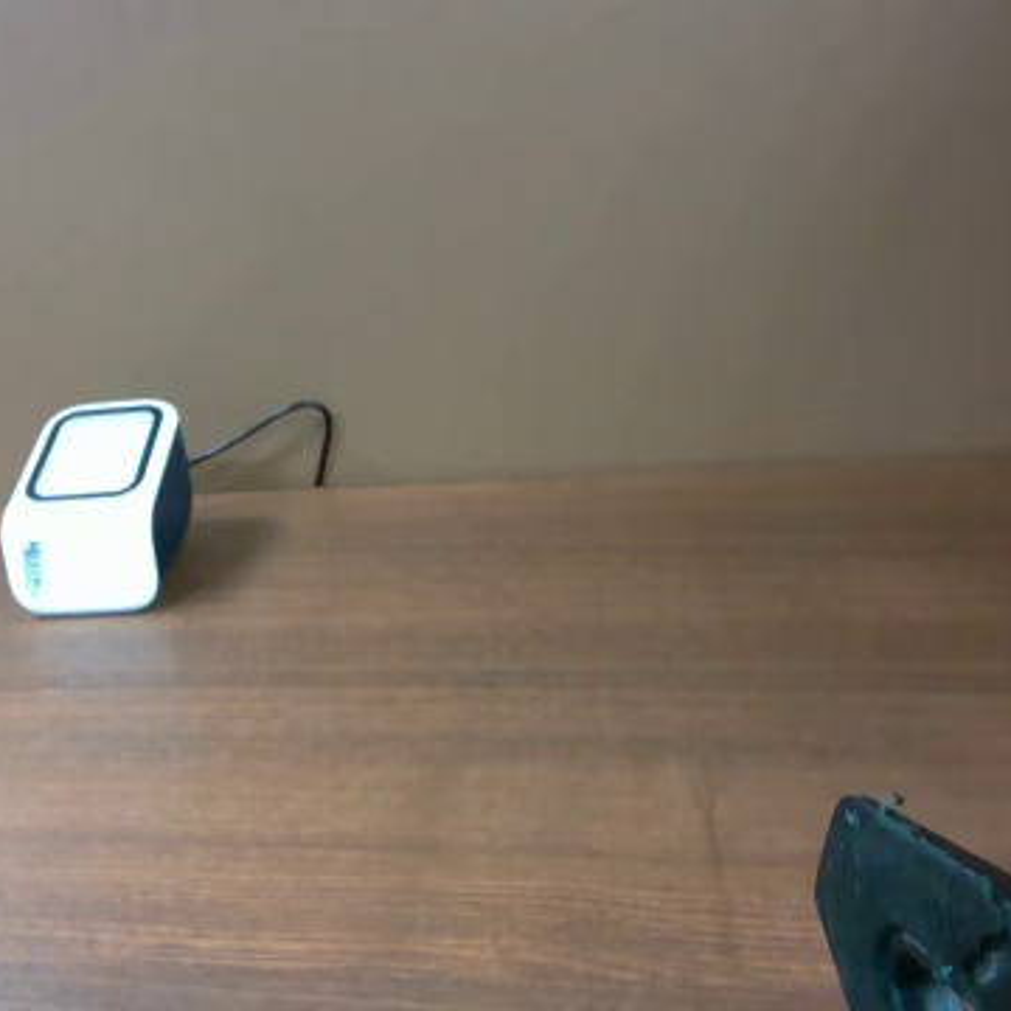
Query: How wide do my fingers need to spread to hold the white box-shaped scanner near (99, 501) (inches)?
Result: 4.1
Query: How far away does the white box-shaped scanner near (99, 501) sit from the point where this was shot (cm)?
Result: 50.4
